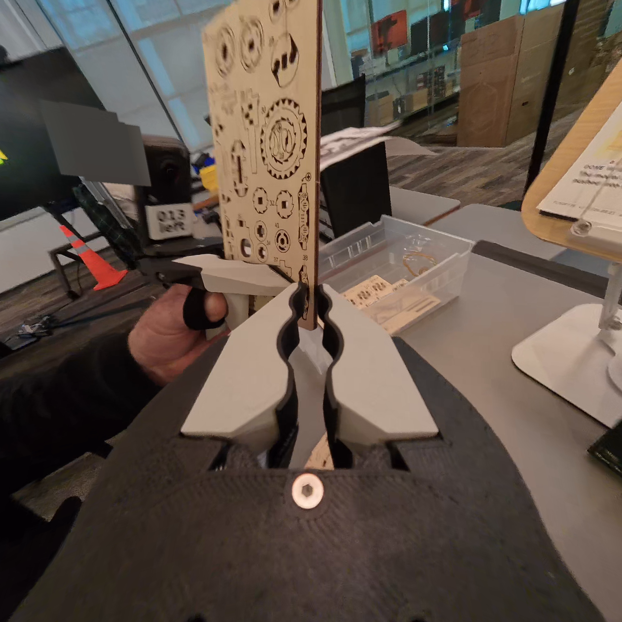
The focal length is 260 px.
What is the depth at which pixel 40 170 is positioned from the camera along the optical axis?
2552 mm

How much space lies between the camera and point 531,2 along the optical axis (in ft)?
11.126

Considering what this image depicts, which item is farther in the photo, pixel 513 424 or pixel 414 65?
pixel 414 65

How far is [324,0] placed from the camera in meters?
3.685

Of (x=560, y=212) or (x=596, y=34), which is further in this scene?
(x=596, y=34)

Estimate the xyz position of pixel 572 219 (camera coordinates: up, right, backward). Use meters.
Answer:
(0.089, 0.255, -0.254)

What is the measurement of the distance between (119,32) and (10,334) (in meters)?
3.880

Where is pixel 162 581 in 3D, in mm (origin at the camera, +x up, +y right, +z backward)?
(-41, -22, -39)

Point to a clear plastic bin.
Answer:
(437,256)

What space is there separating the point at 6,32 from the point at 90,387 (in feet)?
16.164

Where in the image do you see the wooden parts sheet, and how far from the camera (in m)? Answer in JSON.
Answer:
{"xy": [269, 151], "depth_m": 0.141}

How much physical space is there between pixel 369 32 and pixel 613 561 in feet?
19.684

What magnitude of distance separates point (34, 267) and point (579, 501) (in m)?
5.793

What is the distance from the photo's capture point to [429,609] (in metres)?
0.037

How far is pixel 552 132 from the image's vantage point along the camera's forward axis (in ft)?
8.465

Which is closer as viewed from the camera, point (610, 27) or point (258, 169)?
point (258, 169)

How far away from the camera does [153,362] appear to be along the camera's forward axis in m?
0.253

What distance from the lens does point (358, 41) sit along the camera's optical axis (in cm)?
407.8

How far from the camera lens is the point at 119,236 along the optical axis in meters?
1.961
